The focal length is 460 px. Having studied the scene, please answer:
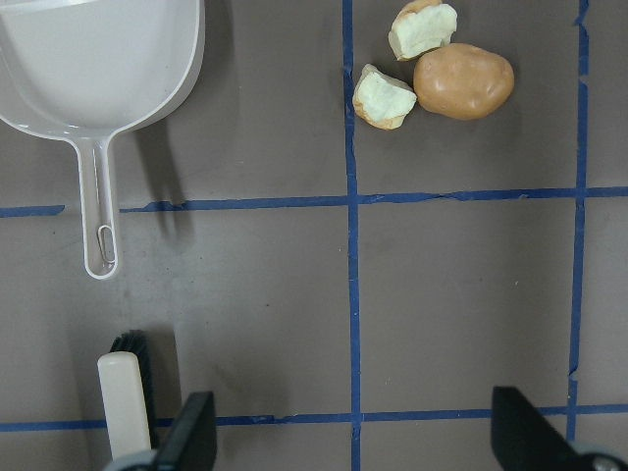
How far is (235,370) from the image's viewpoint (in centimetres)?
49.7

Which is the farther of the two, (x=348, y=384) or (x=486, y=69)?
(x=348, y=384)

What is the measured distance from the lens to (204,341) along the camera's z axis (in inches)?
19.44

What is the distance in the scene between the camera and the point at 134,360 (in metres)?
0.446

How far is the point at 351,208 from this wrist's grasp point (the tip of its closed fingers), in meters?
0.329

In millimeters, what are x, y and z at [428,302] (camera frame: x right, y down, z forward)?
(120, 72, 488)

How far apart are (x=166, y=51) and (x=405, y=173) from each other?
0.271 meters

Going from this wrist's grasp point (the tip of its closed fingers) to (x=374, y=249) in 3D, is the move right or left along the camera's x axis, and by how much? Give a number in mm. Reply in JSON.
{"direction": "right", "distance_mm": 50}

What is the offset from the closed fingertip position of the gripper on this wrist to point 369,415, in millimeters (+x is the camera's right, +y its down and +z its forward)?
(47, 141, 342)

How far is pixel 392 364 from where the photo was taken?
1.626 ft

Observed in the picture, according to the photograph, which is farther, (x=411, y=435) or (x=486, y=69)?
(x=411, y=435)

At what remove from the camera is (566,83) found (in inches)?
18.14

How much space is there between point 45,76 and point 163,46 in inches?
4.90

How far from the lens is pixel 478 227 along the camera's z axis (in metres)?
0.478

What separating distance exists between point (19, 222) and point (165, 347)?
0.203m

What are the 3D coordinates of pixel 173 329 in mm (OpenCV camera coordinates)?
(-154, 101, 492)

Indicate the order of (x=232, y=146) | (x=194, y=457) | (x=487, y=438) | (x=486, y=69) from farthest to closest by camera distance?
1. (x=487, y=438)
2. (x=232, y=146)
3. (x=486, y=69)
4. (x=194, y=457)

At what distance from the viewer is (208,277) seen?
48.6 cm

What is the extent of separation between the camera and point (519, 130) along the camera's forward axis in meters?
0.467

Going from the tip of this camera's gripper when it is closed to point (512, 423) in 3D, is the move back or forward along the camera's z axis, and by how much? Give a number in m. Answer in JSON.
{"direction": "back", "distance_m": 0.031}

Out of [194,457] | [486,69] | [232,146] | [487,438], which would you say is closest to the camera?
[194,457]

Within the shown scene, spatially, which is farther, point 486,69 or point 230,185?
point 230,185

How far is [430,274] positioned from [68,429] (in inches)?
17.10

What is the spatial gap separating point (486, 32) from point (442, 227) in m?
0.199

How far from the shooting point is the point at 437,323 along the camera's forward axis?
1.608 ft

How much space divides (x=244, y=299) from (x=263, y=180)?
0.423 feet

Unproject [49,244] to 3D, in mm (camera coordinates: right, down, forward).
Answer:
(-283, 10, 483)
